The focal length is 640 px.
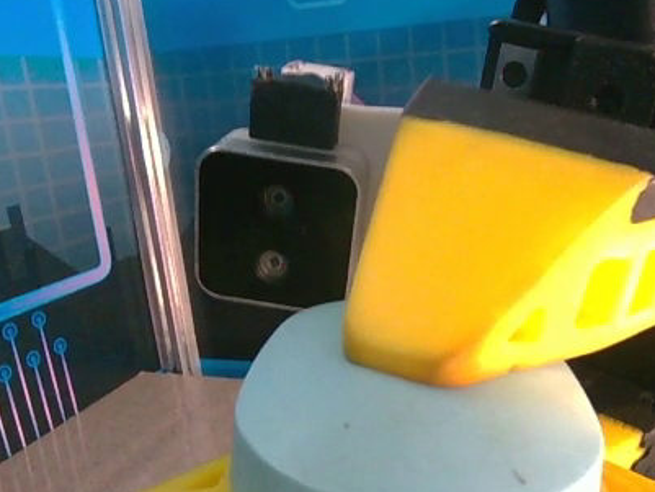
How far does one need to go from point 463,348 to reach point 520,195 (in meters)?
0.02

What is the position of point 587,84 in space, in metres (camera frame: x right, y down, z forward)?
(0.054, -0.034, 0.127)

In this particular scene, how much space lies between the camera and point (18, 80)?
71.3 cm

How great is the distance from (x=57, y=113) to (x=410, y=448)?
78.0cm

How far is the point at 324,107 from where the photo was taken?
0.531ft

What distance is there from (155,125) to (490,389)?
82.5cm

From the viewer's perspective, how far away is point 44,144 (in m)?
0.74

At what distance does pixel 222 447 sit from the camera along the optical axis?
2.150 ft

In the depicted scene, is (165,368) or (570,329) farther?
(165,368)

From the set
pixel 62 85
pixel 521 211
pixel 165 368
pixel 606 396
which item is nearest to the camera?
pixel 521 211

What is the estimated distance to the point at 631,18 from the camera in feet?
0.55

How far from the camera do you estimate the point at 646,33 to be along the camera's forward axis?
0.547 feet

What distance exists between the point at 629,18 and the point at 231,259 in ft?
0.42

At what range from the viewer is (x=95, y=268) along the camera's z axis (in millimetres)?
803

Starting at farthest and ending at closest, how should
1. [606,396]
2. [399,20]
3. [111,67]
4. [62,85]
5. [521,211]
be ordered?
[111,67] > [62,85] > [399,20] > [606,396] > [521,211]

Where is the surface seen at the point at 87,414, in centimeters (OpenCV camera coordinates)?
(-27.6, 19.6, 76.8)

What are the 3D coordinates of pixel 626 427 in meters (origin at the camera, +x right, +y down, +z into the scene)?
(0.063, 0.038, 0.126)

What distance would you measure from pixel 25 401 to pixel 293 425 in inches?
28.90

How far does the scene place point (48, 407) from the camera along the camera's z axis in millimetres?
739

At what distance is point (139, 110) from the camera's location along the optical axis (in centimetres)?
82.6

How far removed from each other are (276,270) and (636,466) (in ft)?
0.32

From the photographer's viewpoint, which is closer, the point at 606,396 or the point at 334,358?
the point at 334,358

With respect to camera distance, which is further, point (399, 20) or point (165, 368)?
point (165, 368)
